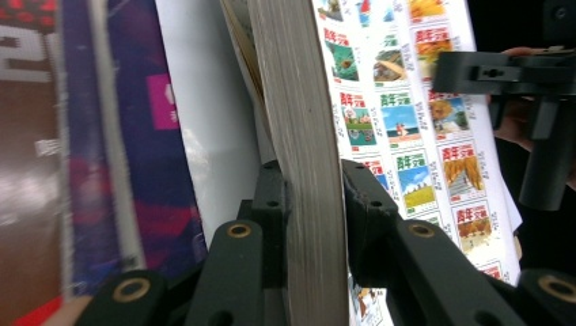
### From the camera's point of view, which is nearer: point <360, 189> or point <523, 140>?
Point <360, 189>

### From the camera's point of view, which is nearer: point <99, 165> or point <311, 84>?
Point <311, 84>

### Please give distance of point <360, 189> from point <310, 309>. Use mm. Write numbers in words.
Thirty-seven millimetres

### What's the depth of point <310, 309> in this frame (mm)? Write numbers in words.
Eighty-four millimetres

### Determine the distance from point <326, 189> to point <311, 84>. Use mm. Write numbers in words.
Thirty-one millimetres

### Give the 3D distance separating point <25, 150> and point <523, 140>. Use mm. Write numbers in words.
Three hundred thirteen millimetres

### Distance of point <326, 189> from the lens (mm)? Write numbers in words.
Eighty-six millimetres

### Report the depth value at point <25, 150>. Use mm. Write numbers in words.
One hundred millimetres

